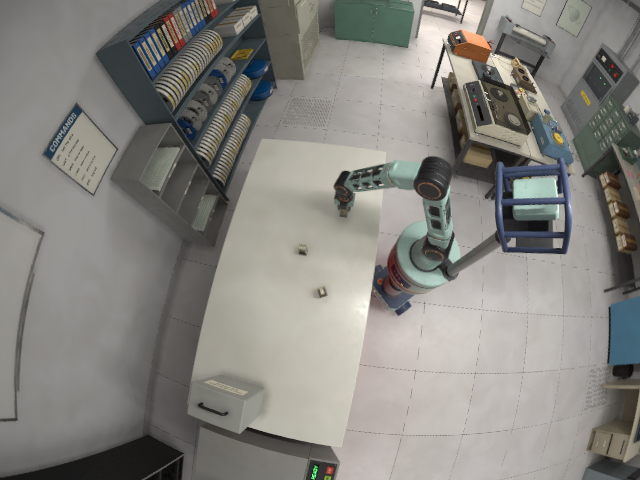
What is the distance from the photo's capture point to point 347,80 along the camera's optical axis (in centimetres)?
331.7

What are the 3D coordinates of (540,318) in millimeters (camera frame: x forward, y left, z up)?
(2025, -2325, -828)

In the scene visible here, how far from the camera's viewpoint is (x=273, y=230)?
1.270 metres

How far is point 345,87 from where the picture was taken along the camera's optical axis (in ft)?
10.680

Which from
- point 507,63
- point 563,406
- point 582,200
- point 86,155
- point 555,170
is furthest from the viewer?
point 582,200

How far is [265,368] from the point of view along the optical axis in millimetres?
1042

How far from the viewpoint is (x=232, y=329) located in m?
1.109

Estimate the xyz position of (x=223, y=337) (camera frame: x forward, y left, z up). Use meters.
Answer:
(1.097, 0.440, -0.444)

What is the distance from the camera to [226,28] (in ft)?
6.204

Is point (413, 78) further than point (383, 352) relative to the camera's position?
Yes

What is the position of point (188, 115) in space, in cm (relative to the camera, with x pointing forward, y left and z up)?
(177.0, 104.7, 99.2)

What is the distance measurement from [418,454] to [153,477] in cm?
237.2

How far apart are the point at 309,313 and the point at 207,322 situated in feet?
1.594

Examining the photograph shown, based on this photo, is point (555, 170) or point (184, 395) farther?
point (184, 395)

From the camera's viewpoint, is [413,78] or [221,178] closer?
[221,178]

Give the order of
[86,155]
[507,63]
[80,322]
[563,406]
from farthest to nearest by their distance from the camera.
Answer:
[507,63]
[563,406]
[80,322]
[86,155]

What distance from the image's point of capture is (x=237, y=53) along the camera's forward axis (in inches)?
94.99

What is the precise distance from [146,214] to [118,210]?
0.325m

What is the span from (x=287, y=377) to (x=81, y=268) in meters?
1.501

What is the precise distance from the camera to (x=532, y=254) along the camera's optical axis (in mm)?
2276

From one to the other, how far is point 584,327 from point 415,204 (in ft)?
8.782

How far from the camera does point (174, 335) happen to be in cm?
220.0

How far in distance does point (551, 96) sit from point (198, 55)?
237.62 inches
